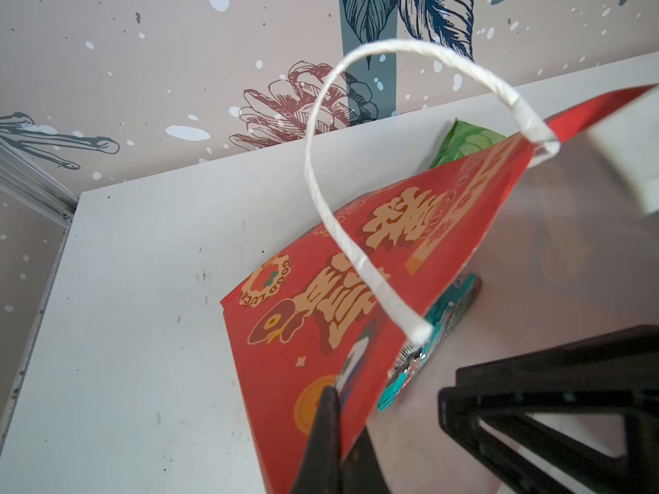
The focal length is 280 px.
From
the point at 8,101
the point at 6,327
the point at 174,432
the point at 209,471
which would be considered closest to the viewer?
the point at 209,471

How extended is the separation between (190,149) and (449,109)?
0.468 m

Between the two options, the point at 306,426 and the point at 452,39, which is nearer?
the point at 306,426

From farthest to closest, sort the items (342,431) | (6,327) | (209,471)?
1. (6,327)
2. (209,471)
3. (342,431)

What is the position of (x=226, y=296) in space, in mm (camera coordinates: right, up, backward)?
(-140, -62, -384)

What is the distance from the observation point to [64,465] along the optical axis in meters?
0.320

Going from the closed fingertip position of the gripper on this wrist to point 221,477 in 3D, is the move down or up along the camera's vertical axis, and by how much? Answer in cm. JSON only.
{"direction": "down", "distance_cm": 17.3}

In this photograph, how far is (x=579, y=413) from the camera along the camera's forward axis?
82 mm

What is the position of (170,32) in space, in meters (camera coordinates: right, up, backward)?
(-0.207, 0.263, -0.362)

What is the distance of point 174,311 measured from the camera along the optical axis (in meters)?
0.384

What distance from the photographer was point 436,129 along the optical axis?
0.471 m

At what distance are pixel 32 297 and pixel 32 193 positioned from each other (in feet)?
0.535

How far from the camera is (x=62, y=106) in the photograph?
40.6 centimetres

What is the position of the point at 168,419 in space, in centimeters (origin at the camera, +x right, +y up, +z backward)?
(-18.4, -18.4, -32.6)

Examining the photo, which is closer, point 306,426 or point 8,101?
point 306,426

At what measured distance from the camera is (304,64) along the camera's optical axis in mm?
423

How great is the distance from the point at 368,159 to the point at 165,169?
0.374m

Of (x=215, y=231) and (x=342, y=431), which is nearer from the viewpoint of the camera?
(x=342, y=431)

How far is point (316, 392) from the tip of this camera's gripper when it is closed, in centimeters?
0.7

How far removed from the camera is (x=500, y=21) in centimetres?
42.2

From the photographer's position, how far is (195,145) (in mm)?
495

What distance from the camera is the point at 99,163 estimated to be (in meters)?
0.490

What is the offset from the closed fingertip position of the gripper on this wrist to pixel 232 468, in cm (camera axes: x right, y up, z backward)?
(-10.2, -16.7, -20.2)

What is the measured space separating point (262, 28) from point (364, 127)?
0.694ft

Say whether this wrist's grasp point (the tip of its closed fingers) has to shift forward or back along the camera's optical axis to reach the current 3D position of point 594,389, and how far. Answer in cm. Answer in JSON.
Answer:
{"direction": "back", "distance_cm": 1.7}

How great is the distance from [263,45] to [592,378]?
0.469 metres

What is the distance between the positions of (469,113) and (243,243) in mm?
435
